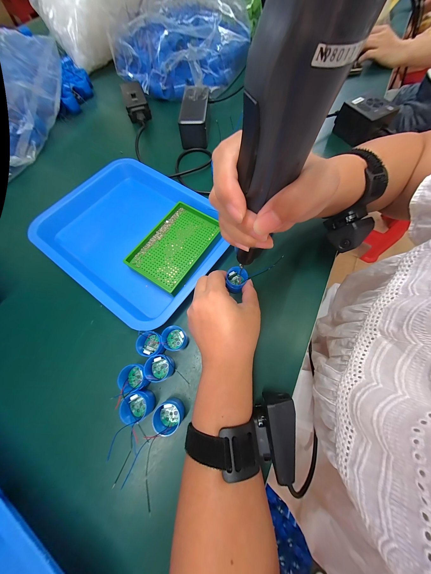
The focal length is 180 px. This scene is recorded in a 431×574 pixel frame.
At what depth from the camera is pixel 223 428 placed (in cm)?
15.8

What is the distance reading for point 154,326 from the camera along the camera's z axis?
228 millimetres

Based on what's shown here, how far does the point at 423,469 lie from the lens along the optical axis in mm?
114

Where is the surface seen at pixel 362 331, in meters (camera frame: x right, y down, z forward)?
(0.161, 0.049, 0.201)

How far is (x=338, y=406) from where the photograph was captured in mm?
180

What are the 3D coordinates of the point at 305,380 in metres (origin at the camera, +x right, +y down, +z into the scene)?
(0.146, 0.152, 0.297)

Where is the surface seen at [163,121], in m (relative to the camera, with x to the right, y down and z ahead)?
(-0.145, -0.459, 0.506)

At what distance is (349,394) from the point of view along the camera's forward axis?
0.574 ft

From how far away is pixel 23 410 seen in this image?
0.782ft

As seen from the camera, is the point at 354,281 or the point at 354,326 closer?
the point at 354,326

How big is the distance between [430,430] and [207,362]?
0.559ft

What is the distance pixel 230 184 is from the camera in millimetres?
110

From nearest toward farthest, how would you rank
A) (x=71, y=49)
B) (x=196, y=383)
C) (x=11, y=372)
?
(x=196, y=383) → (x=11, y=372) → (x=71, y=49)

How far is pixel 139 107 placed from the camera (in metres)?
0.412

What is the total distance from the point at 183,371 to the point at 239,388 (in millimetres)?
86

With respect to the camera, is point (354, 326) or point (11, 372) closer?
point (354, 326)

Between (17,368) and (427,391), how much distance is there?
0.468 meters

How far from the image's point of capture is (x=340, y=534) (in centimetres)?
16.7

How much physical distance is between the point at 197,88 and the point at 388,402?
601mm

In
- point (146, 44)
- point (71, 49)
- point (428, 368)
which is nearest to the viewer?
point (428, 368)

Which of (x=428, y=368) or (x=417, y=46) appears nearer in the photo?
(x=428, y=368)

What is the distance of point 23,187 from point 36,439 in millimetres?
458

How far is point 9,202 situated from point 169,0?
22.50 inches
